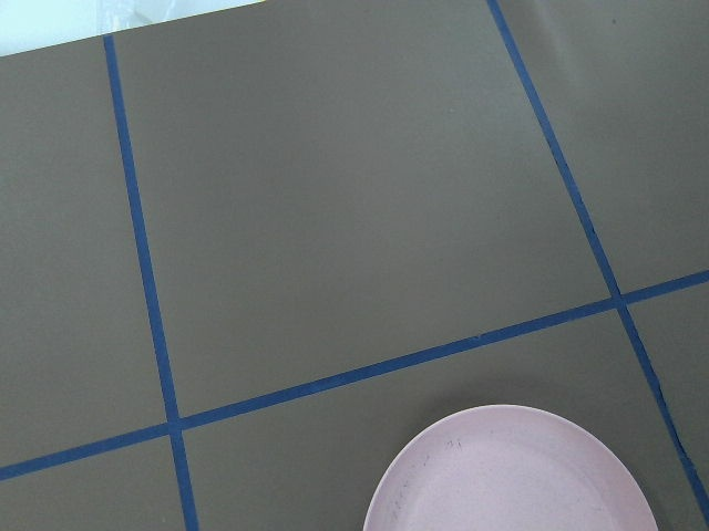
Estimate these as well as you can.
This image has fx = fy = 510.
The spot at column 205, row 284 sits 0.462 m from the camera.
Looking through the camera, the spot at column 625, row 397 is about 0.442 m away.
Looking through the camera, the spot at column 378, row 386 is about 0.441 m away.
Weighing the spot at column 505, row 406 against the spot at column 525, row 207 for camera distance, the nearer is the spot at column 505, row 406.
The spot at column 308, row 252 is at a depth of 0.472 m.
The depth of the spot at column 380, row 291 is 0.463 m.
